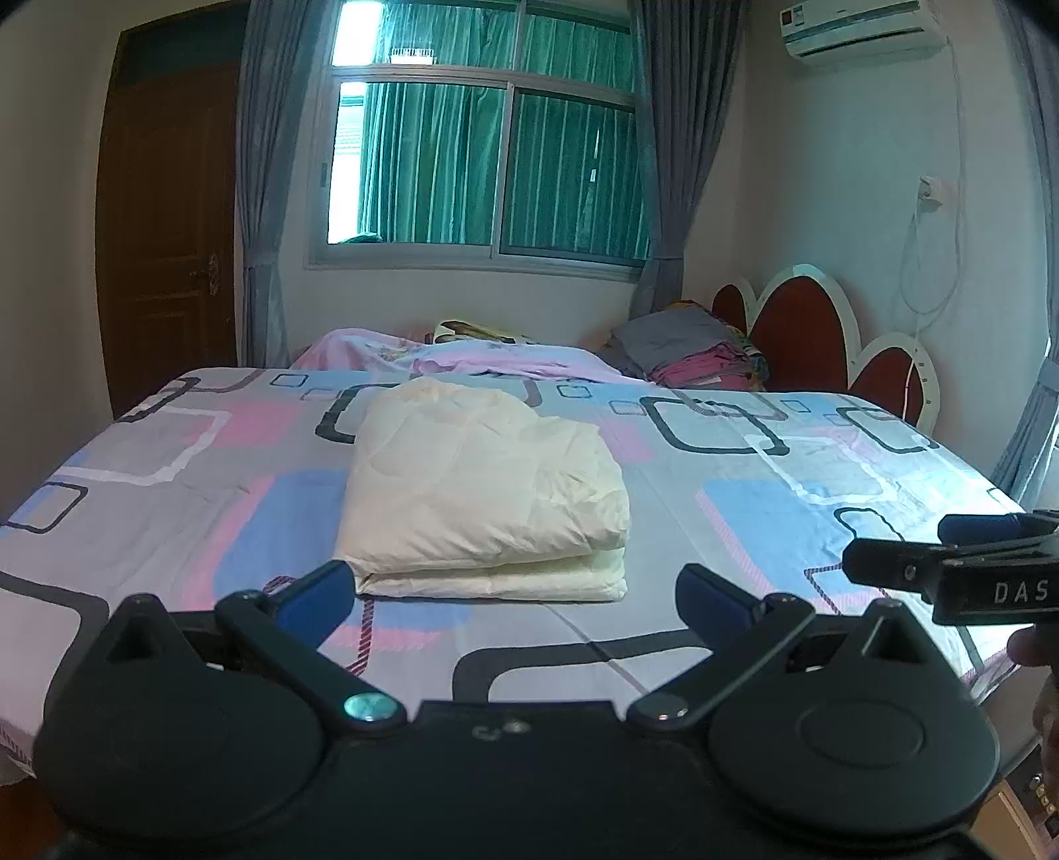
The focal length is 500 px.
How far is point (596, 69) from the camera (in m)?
1.97
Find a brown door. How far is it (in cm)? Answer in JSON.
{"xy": [165, 224], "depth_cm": 173.4}
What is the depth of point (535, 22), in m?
1.83
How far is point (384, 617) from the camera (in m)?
0.39
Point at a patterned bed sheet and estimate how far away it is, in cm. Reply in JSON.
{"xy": [760, 477], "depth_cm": 68.6}
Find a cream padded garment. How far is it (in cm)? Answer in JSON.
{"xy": [482, 489], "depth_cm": 43.1}
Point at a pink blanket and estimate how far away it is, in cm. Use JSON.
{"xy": [462, 353], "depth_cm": 125.4}
